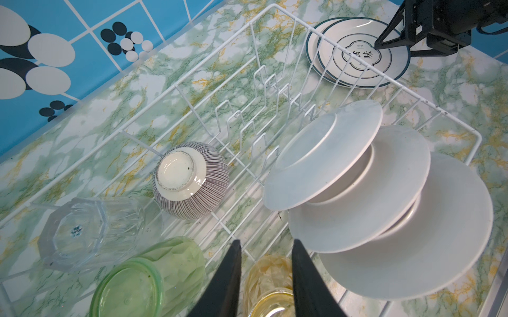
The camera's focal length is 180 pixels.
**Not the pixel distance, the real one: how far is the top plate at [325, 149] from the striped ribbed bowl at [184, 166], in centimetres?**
About 17.6 cm.

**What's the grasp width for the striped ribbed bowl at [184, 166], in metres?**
It's about 0.099 m across.

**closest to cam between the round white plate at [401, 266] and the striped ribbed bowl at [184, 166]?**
The round white plate is closest.

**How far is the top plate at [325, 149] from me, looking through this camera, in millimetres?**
176 mm.

